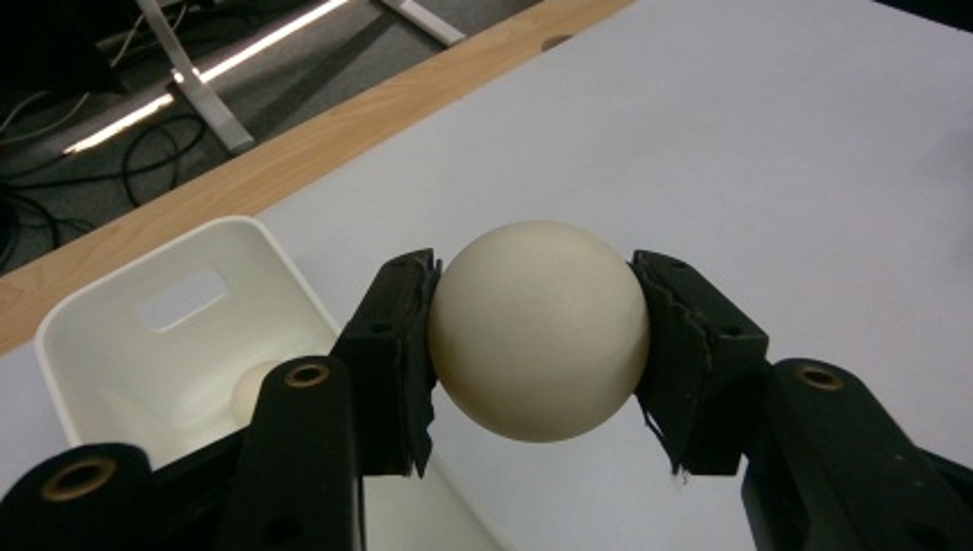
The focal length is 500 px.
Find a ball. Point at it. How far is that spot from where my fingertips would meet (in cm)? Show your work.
Where the fingertips would meet: pixel (528, 309), depth ≈ 11.4 cm
Ball: pixel (538, 313), depth ≈ 8.2 cm
Ahead = object depth - fingertip depth = 8.2 - 11.4 = -3.2 cm
Right of the fingertips ≈ -0.1 cm
Down from the fingertips ≈ -0.1 cm
Distance = √(ahead² + right² + down²) = √((-3.2)² + (-0.1)² + (-0.1)²) = 3.2 cm
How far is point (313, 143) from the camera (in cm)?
44.0
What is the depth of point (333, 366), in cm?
7.4
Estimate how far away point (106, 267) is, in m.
0.37
